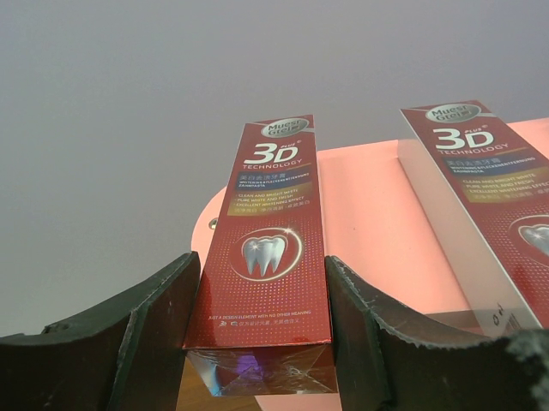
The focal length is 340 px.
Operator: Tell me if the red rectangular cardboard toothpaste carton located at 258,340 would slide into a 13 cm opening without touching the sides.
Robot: Yep
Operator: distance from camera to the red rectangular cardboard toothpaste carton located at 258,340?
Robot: 118 mm
